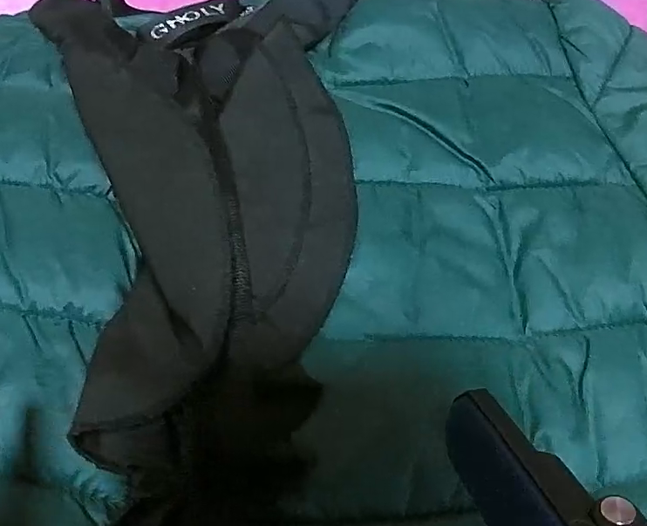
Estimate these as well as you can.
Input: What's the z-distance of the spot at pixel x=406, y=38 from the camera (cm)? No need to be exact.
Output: roughly 21 cm
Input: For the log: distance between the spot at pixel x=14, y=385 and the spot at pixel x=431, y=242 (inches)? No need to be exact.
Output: roughly 5 in
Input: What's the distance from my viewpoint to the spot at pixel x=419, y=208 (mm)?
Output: roughly 172 mm
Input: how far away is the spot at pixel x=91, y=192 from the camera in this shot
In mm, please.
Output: roughly 168 mm
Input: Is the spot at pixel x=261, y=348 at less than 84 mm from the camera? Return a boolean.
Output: false
